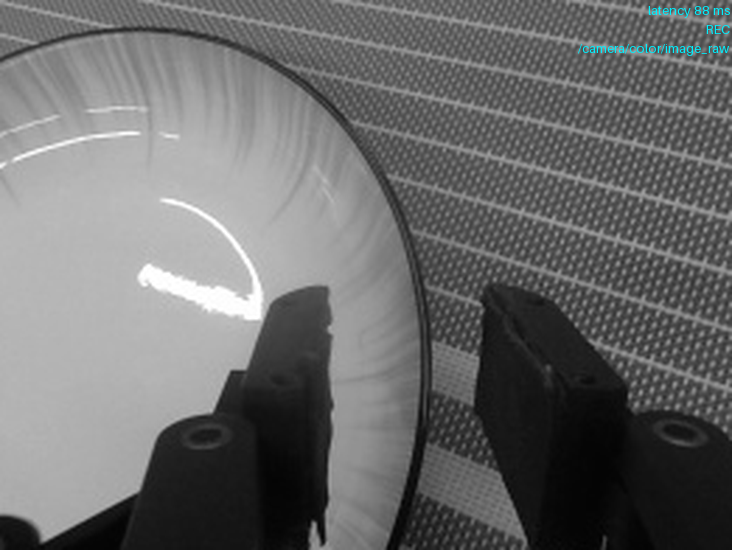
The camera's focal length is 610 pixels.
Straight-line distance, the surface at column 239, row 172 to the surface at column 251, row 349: 4.7 centimeters.
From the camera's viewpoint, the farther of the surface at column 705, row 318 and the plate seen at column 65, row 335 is the plate seen at column 65, row 335.
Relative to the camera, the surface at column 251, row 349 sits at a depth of 15.2 centimeters.
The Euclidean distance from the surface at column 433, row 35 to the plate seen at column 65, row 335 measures 13.4 centimeters.
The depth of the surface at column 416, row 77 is 17.3 centimeters.
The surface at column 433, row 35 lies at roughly 17.7 centimeters from the camera.
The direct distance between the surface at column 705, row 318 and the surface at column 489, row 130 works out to 6.9 centimeters.
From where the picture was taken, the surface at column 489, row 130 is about 16.3 centimeters away.
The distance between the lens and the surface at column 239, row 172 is 16.1 centimeters.
